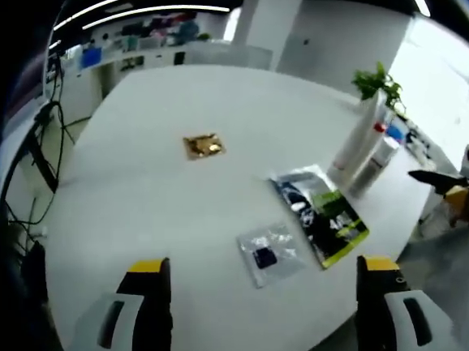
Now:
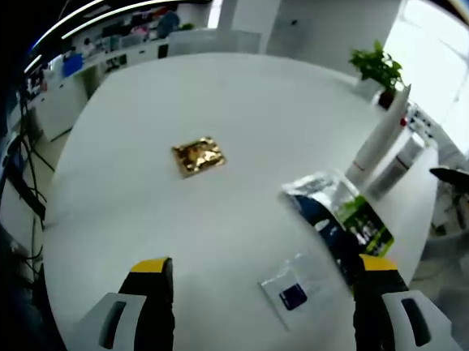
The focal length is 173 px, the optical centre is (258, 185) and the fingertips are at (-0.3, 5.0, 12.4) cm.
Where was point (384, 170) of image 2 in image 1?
[360, 170]
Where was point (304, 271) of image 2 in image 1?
[277, 239]
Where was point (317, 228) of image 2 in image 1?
[294, 208]
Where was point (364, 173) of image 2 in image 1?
[343, 172]
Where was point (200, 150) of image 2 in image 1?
[206, 142]
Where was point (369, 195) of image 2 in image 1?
[346, 192]
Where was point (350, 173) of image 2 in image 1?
[330, 171]
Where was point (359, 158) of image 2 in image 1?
[337, 158]
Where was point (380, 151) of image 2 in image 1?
[357, 153]
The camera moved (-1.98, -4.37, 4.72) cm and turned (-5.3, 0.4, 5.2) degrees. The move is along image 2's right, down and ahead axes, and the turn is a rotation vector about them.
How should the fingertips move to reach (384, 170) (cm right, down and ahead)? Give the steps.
Same point in image 1: (360, 170)
Lens distortion: too large to triangulate
Estimated depth ≈ 21.3 cm
Right of the camera ≈ 19.3 cm
Down from the camera ≈ -2.3 cm
From the fingertips = (right, down, depth) - fingertips = (19.3, -2.3, 21.3) - (-0.3, 5.0, 12.4) = (19.6, -7.3, 8.9) cm
Between the fingers? no
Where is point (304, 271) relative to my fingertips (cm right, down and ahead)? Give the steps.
Same point in image 1: (277, 239)
Lens distortion: too large to triangulate
Estimated depth ≈ 15.3 cm
Right of the camera ≈ 4.6 cm
Down from the camera ≈ 8.5 cm
From the fingertips = (right, down, depth) - fingertips = (4.6, 8.5, 15.3) - (-0.3, 5.0, 12.4) = (4.9, 3.5, 2.9) cm
Between the fingers? no
